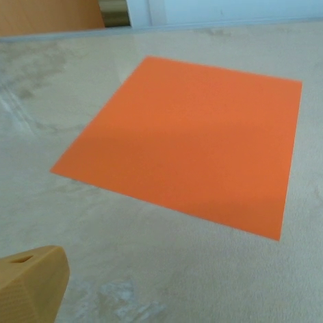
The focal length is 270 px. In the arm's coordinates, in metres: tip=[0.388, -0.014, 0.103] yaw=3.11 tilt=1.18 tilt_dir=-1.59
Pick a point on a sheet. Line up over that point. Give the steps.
Sheet: at (191, 138)
Where the gripper would land: (200, 311)
Error right in the picture ≈ -0.007 m
Error up in the picture ≈ 0.142 m
Picture right, in the arm's axes = (cos(yaw), sin(yaw)) = (cos(3.11), sin(3.11)) = (-1.000, 0.032)
Picture up, in the arm's axes = (-sin(yaw), cos(yaw)) = (-0.032, -1.000)
Move = error right * picture right + error up * picture up = -0.007 * (-1.000, 0.032) + 0.142 * (-0.032, -1.000) = (0.002, -0.142) m
New position = tip + move = (0.388, -0.014) + (0.002, -0.142) = (0.390, -0.156) m
Distance to move = sqrt(0.002^2 + (-0.142)^2) = 0.142 m
Lined up before moving (within 0.02 m)? 0.142 >= 0.02, so no
